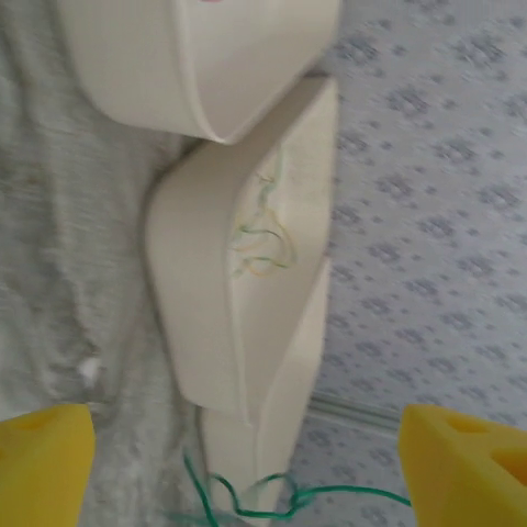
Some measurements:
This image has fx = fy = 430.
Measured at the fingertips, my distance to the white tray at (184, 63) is 15.5cm.
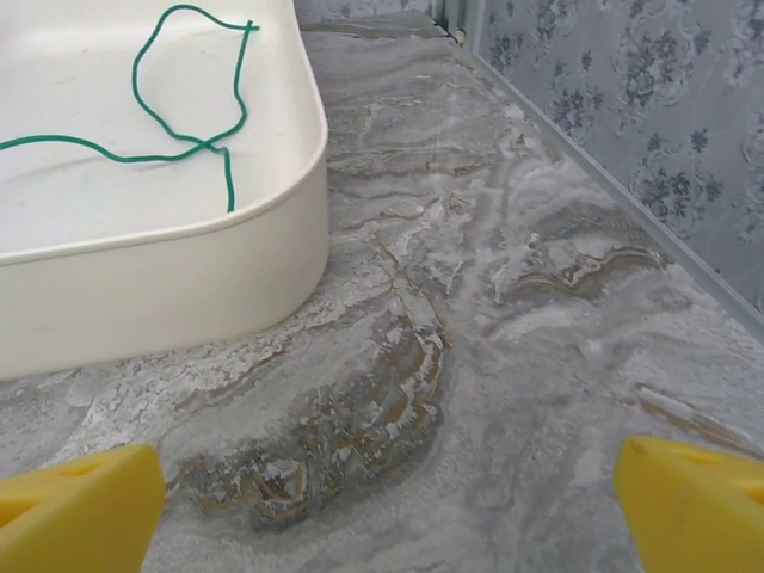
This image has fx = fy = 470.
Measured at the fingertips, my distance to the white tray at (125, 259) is 10.5cm.
